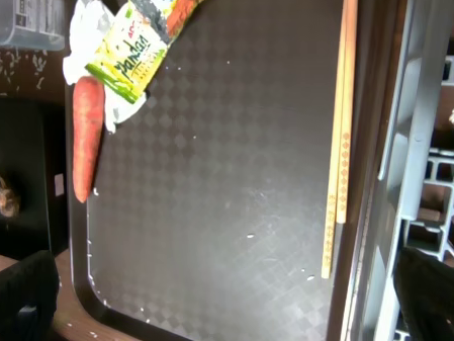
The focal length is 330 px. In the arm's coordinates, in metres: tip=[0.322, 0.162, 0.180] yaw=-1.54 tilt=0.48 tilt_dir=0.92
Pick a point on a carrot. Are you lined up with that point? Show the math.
Carrot: at (88, 97)
Spot straight below the gripper: (316, 173)
Error right in the picture ≈ -0.212 m
Error up in the picture ≈ 0.063 m
Picture right, in the arm's axes = (cos(yaw), sin(yaw)) = (cos(-1.54), sin(-1.54)) = (0.031, -1.000)
Picture up, in the arm's axes = (-sin(yaw), cos(yaw)) = (1.000, 0.031)
Move = error right × picture right + error up × picture up = -0.212 × (0.031, -1.000) + 0.063 × (1.000, 0.031) = (0.056, 0.214) m
Goal = tip + move = (0.322, 0.162) + (0.056, 0.214) = (0.378, 0.376) m
Distance to move = √(0.056² + 0.214²) = 0.221 m
Lined up (within 0.02 m)? 0.221 ≥ 0.02, so no
